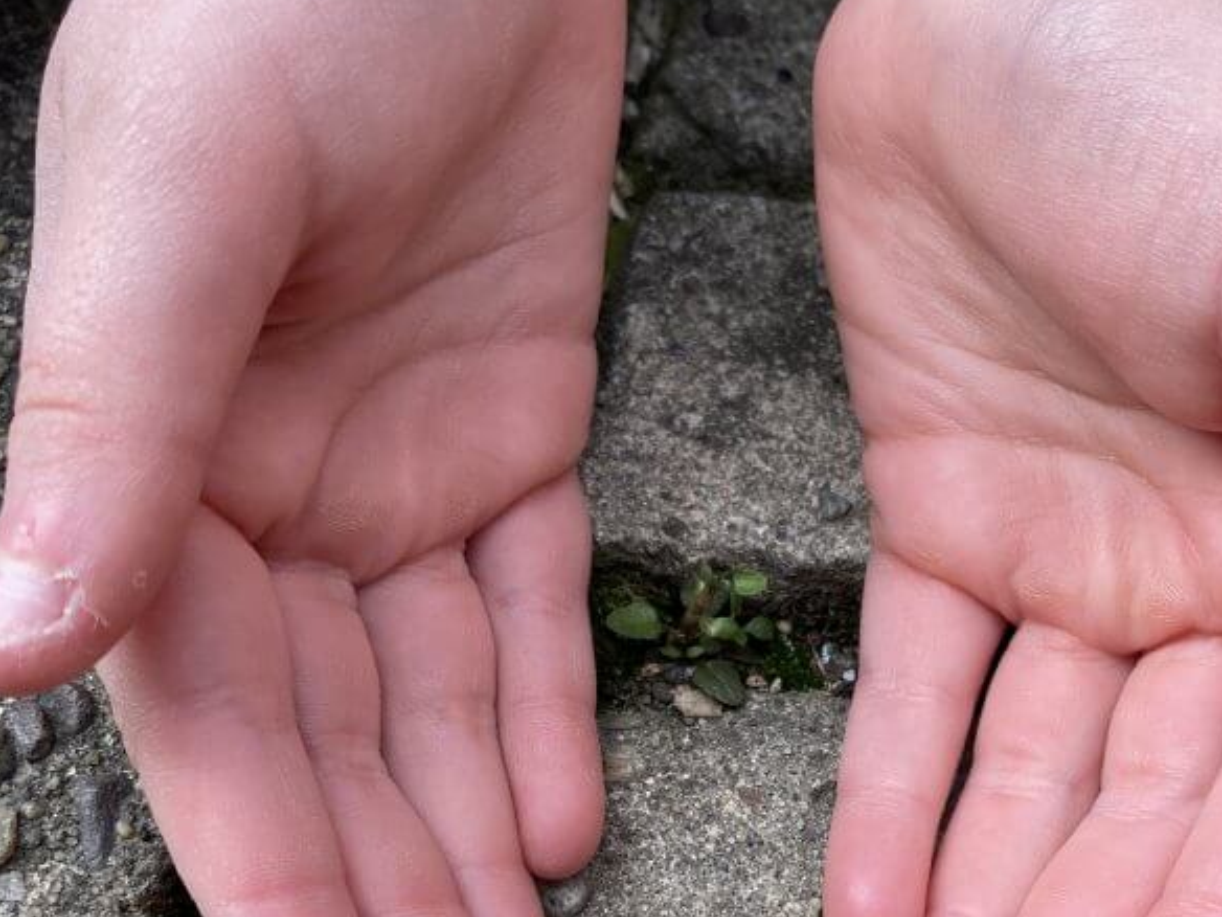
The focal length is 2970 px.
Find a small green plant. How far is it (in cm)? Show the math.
Location: (706, 629)
Edge pixels: (605, 612), (789, 643)
Size in pixels = √((789 − 605)² + (643 − 612)²) = 187 px
True size ≈ 2.4 cm
Depth = focal length × true size ÷ size in pixels = 2970 × 2.4 ÷ 187 = 38.1 cm
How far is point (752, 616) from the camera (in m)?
0.387
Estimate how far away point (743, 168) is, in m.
0.433
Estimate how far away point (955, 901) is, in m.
0.344
